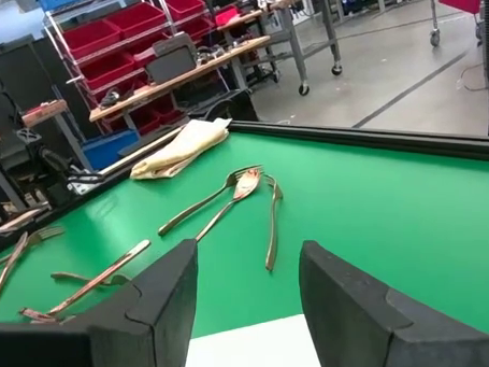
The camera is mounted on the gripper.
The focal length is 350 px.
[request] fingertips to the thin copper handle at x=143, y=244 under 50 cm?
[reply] yes
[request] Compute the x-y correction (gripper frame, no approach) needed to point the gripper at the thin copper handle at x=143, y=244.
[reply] It's 10.2 cm left and 16.1 cm down in the gripper's frame.
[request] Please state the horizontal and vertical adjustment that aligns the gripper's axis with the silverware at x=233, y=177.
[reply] The alignment correction needed for the silverware at x=233, y=177 in the gripper's own frame is 1.6 cm right and 10.6 cm down.
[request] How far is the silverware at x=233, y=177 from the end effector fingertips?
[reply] Around 40.9 cm, I'd say.
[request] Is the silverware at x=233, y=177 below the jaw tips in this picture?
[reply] No.
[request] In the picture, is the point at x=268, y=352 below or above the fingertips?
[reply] In the picture, the point at x=268, y=352 is below the fingertips.
